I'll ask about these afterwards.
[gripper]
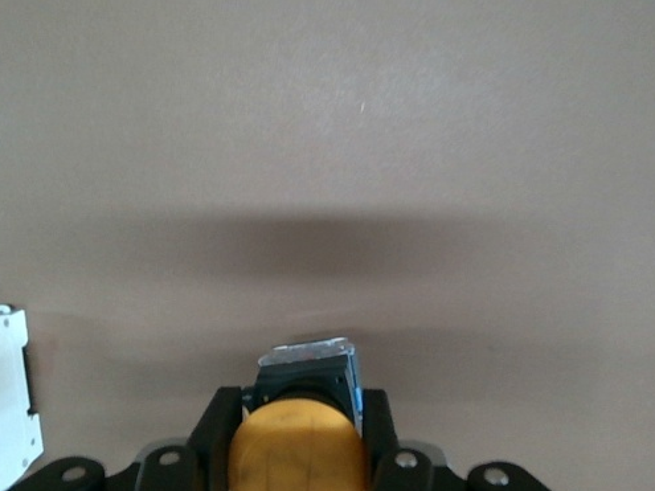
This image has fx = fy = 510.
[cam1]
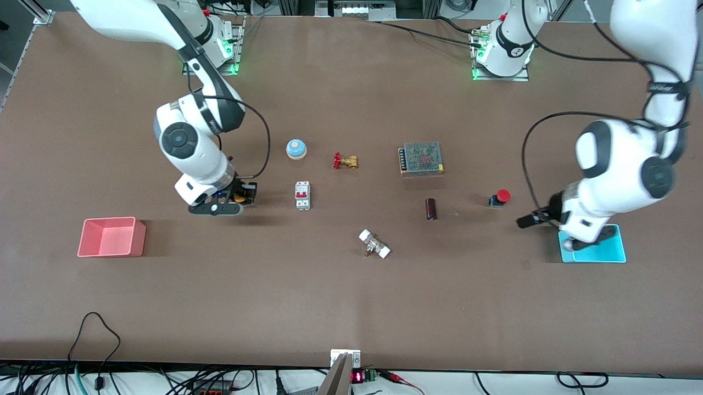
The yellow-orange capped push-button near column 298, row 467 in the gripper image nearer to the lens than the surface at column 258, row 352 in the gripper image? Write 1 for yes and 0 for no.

1

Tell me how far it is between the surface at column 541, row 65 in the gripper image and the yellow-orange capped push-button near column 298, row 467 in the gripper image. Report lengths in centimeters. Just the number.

18.9

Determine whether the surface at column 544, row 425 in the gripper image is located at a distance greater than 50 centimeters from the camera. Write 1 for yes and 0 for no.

0

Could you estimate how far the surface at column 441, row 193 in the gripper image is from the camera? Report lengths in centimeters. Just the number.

22.9

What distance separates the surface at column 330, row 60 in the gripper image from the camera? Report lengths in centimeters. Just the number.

22.2

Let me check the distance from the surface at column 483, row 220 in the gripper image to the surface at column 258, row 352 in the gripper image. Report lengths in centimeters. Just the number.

12.1

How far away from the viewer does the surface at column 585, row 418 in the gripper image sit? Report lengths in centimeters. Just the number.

24.2

